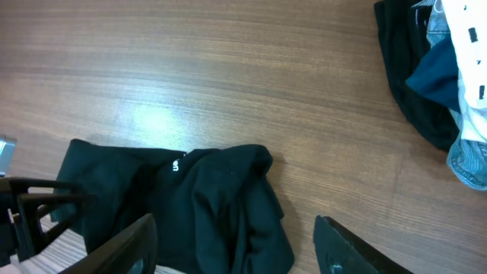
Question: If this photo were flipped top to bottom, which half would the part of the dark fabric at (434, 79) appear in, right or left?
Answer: right

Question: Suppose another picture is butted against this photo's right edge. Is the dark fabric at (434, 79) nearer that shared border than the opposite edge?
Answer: yes

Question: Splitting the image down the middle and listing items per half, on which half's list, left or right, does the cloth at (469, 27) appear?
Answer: right

